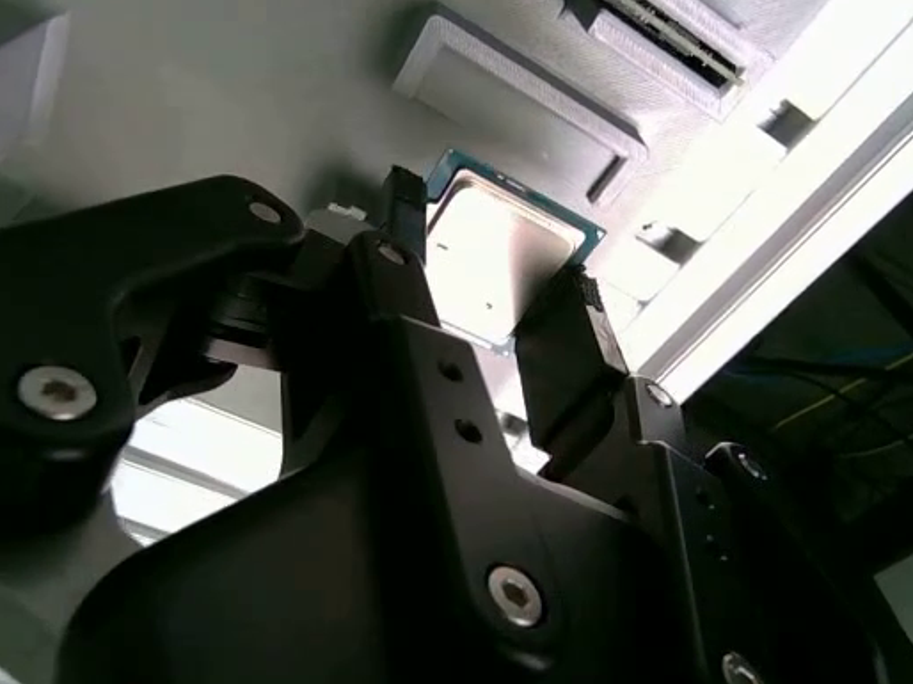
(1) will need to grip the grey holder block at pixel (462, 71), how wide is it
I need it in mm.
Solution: I'd say 18 millimetres.
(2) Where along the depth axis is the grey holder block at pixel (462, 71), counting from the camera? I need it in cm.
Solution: I'd say 15.1 centimetres.
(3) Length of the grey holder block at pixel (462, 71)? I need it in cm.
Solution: 5.7 centimetres or so.
